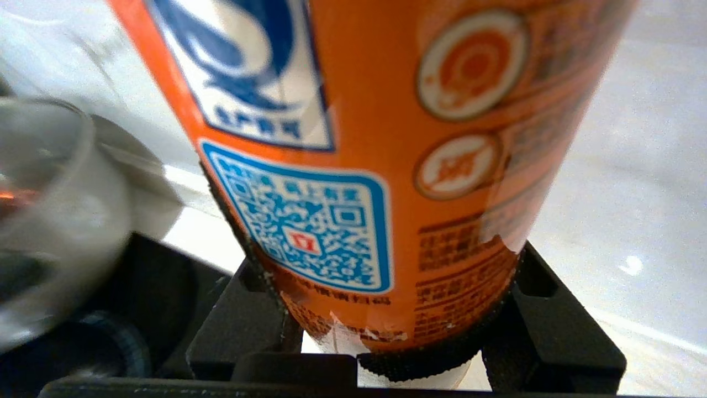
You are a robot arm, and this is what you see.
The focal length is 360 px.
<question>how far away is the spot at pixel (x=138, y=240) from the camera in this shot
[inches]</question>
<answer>It's about 15.0 in away.</answer>
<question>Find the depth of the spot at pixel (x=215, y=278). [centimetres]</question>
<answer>That's 35.3 cm.</answer>
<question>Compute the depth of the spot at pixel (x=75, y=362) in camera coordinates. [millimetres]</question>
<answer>300 mm from the camera.</answer>
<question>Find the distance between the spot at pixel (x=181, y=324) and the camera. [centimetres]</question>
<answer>32.0 cm.</answer>
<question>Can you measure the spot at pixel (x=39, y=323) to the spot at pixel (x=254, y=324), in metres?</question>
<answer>It's about 0.330 m.</answer>
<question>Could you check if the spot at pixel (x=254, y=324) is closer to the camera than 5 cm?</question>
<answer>nope</answer>
